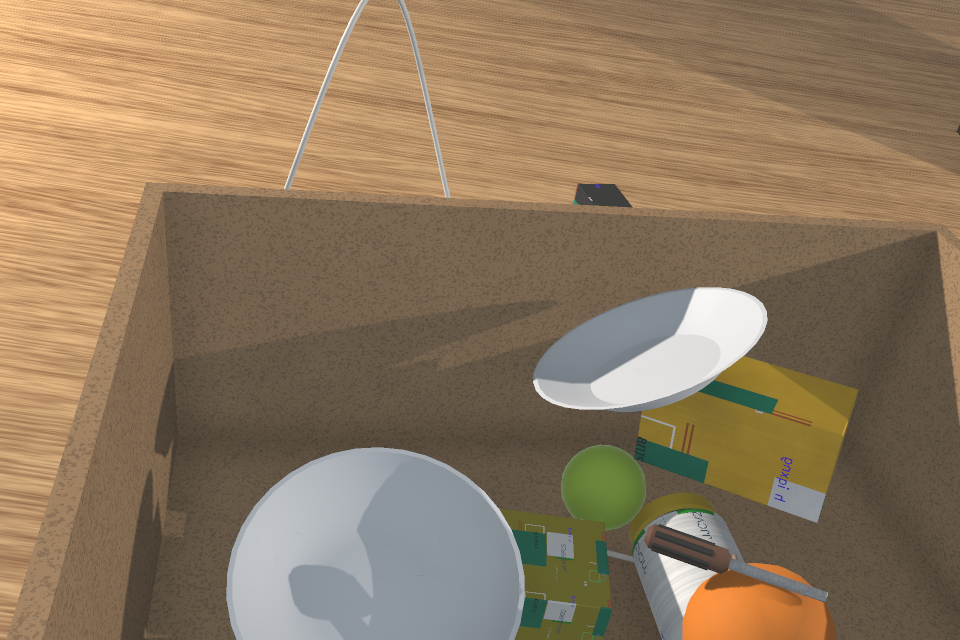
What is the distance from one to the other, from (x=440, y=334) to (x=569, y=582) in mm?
223

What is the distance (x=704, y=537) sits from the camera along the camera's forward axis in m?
0.620

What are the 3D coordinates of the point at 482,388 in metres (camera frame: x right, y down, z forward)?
(0.002, 0.055, 0.749)

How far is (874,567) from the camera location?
720 millimetres

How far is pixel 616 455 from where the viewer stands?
0.649 m

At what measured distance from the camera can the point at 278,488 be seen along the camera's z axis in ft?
1.775

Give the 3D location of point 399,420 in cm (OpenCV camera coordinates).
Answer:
(-6.5, 8.2, 75.6)

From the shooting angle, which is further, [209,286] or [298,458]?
[298,458]

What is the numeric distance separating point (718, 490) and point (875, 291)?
20.5cm

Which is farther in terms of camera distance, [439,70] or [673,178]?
[439,70]

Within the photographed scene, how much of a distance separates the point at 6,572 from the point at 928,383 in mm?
684

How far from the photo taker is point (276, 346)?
0.695 m

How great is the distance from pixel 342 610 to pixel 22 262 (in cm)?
56.8

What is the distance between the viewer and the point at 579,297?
71.1cm

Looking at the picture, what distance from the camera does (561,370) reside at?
25.75 inches

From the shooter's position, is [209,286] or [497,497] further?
[497,497]

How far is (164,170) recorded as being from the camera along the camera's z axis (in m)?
1.100
